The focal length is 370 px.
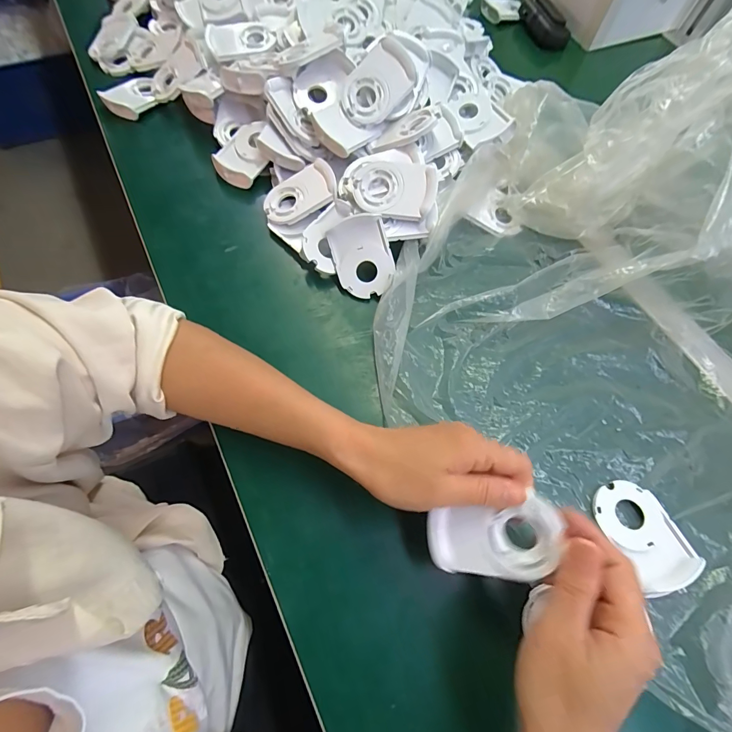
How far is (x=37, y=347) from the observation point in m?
0.196

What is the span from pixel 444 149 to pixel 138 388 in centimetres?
39.3

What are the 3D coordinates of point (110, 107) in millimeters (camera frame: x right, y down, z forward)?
(-313, -317, 457)

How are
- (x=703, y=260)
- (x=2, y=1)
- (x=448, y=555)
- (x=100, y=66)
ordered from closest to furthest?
(x=448, y=555) → (x=703, y=260) → (x=100, y=66) → (x=2, y=1)

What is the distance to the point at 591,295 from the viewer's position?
0.355 m

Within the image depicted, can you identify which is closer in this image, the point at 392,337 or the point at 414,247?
the point at 392,337

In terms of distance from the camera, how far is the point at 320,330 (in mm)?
371

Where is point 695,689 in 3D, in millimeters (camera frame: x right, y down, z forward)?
(228, 224, 258)

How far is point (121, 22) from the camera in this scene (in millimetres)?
517

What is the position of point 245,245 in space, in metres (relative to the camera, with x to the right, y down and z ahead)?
(-0.131, -0.131, 0.405)

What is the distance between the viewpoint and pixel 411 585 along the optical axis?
28.5cm

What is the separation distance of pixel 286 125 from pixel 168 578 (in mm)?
481

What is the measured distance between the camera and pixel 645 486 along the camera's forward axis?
324 mm

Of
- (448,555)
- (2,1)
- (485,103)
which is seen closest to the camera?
(448,555)

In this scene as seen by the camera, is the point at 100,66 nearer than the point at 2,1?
Yes

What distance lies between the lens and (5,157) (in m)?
1.576

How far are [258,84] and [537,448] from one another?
1.601 feet

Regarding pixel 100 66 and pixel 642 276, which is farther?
pixel 100 66

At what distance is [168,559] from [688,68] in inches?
24.56

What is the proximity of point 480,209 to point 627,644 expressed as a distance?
0.400 m

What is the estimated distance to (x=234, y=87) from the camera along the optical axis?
0.429 metres

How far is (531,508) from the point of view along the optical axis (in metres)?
0.246

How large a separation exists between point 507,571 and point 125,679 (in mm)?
238
